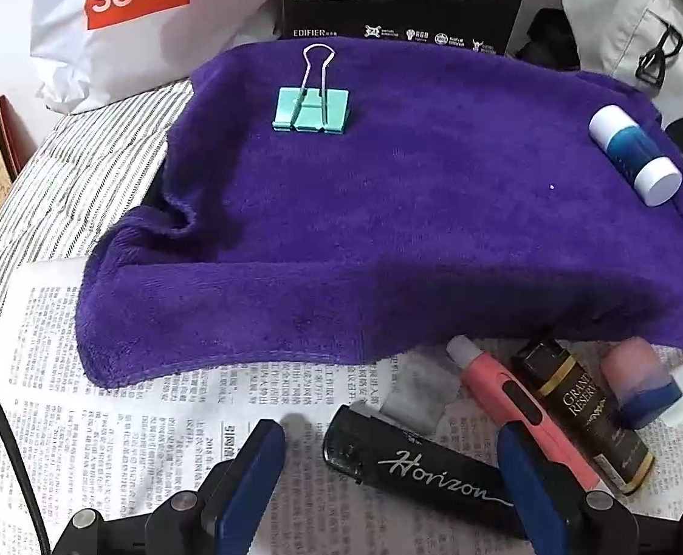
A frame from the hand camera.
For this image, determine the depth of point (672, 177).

16.4 cm.

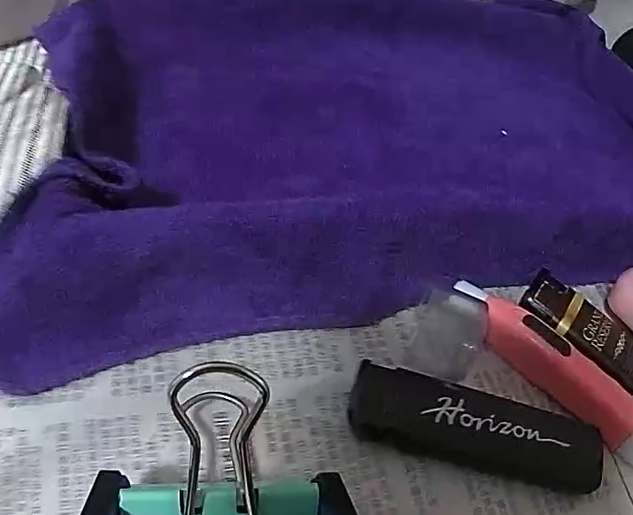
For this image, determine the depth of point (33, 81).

26.7 cm.

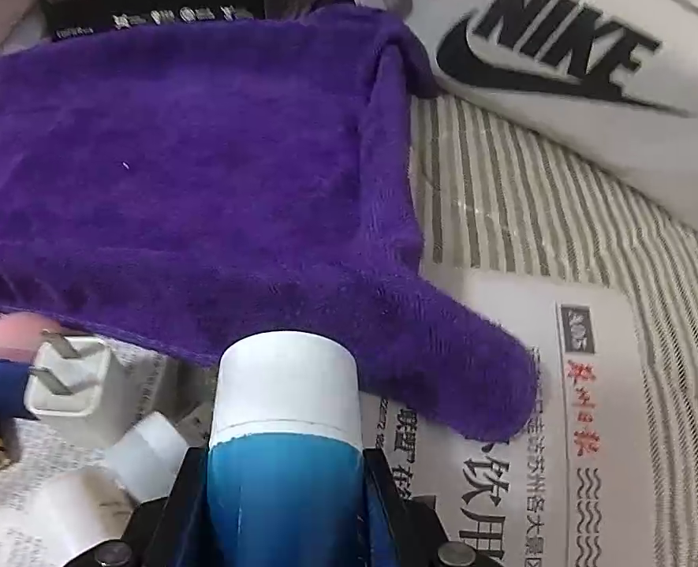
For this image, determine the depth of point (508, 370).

13.8 cm.

